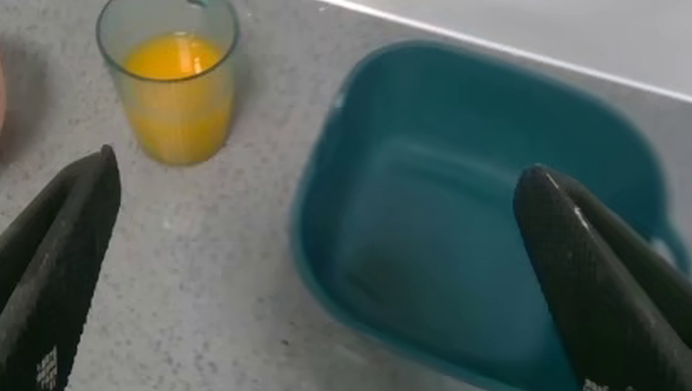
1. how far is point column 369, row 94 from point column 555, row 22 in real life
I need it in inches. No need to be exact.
Approx. 8 inches.
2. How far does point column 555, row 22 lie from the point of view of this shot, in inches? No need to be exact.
Approx. 19 inches.
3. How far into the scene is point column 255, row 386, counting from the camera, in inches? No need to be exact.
Approx. 13 inches.
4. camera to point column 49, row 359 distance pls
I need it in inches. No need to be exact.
Approx. 3 inches.
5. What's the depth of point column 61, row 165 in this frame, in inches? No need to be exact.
Approx. 15 inches.
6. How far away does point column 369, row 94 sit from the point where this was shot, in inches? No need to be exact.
Approx. 15 inches.
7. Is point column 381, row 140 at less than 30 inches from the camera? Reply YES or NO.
YES.
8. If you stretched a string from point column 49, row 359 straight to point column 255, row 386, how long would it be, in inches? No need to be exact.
Approx. 11 inches.
